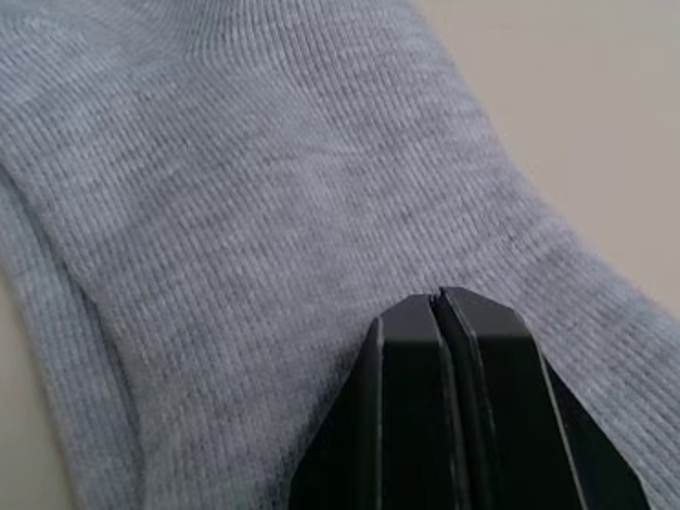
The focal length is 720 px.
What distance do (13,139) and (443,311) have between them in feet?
0.23

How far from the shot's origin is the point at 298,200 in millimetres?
100

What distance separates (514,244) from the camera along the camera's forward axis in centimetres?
10.6

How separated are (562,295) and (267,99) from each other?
53mm

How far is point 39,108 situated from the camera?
0.359 ft

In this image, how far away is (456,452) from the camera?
0.06 metres

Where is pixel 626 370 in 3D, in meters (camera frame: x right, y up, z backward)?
(0.037, -0.015, -0.091)

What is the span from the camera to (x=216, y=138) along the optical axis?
0.10m

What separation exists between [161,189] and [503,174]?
0.05m

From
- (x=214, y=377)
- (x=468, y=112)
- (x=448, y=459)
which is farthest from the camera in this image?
(x=468, y=112)

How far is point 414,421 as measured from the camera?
64mm

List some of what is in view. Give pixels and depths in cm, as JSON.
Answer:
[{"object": "socks", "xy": [231, 150], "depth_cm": 10.3}]

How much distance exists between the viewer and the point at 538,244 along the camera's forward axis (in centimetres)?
10.5

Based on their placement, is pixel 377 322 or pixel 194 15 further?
pixel 194 15

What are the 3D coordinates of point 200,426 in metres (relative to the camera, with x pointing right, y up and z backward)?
(-0.015, -0.019, -0.080)

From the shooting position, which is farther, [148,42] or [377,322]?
[148,42]

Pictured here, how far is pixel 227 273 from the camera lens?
0.298 feet

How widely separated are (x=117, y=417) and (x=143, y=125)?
4.3 centimetres
